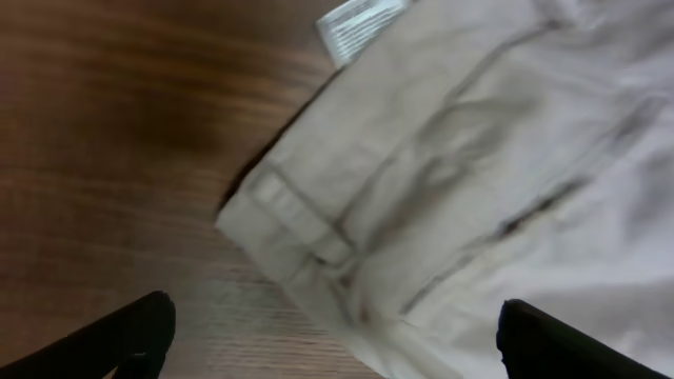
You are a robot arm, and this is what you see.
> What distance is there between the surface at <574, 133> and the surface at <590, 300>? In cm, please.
10.3
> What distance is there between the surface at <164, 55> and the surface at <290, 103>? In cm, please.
5.1
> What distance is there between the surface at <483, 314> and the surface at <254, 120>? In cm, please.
15.8
